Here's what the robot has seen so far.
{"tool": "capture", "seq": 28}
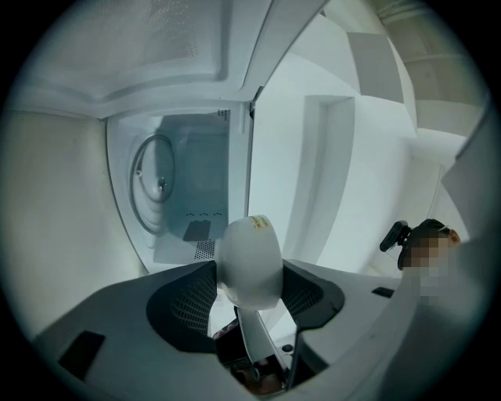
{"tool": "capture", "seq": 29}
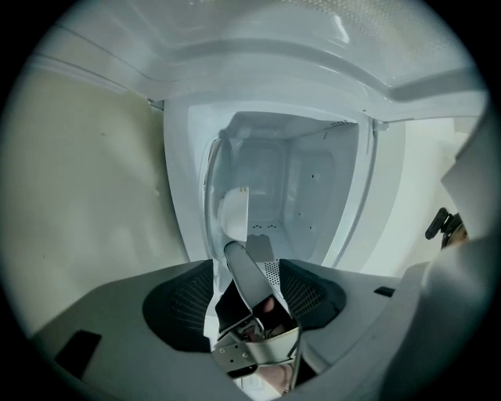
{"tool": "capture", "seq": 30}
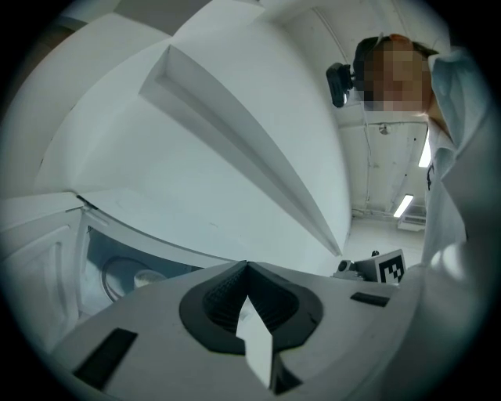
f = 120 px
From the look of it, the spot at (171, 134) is 364 mm from the camera.
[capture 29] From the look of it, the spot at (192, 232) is 133 mm from the camera.
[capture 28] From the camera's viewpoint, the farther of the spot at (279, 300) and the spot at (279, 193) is the spot at (279, 193).
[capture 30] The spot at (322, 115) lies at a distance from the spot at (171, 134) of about 1325 mm.
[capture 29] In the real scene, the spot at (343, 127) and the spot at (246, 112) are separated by 139 mm, point to point.
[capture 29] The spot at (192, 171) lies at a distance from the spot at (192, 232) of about 73 mm.
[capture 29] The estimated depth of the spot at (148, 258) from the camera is 97 mm.
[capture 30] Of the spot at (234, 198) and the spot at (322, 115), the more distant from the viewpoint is the spot at (322, 115).
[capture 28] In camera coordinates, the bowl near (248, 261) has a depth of 77 mm.
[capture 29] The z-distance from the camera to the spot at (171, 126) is 89 mm.
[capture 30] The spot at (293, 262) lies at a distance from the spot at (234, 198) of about 948 mm.
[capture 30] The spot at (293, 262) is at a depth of 1055 mm.
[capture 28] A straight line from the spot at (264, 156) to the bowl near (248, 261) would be 444 mm long.
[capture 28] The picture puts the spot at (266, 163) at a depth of 469 mm.
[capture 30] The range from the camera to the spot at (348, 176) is 2059 mm.
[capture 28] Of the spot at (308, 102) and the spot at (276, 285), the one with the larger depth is the spot at (308, 102).
